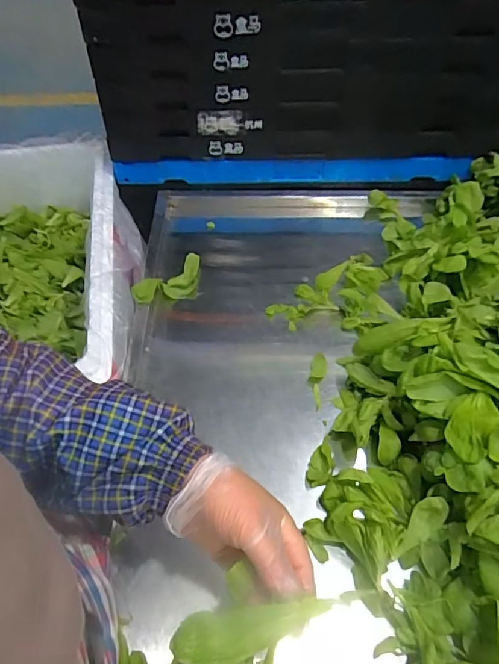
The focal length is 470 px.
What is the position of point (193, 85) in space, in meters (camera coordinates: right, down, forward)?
(-0.083, -0.331, 0.733)

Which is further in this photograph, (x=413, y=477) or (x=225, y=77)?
(x=225, y=77)

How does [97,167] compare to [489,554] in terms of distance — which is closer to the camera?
[489,554]

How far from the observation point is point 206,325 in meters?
1.110

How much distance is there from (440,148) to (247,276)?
38.4cm

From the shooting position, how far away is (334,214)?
85.6 cm

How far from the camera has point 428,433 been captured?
0.466m

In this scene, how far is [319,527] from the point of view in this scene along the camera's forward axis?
0.456 meters

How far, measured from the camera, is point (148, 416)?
1.124ft

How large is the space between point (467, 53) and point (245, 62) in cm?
30.0

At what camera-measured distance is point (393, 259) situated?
75.1cm

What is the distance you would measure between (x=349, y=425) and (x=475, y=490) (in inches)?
5.75

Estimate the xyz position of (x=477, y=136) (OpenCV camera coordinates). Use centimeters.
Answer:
(34.5, -27.9, 80.1)

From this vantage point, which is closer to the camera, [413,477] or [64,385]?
[64,385]

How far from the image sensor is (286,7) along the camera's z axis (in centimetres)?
68.7

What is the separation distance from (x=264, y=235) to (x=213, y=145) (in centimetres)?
17.9

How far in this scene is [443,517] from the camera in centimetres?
43.3

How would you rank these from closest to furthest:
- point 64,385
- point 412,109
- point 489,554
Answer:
point 64,385
point 489,554
point 412,109

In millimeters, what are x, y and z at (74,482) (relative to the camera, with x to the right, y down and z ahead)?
(-130, 116, 326)

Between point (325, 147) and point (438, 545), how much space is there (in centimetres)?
60.6

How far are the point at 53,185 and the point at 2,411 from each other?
0.634m

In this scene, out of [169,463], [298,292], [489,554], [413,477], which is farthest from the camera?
[298,292]

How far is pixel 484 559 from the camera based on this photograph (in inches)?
15.70
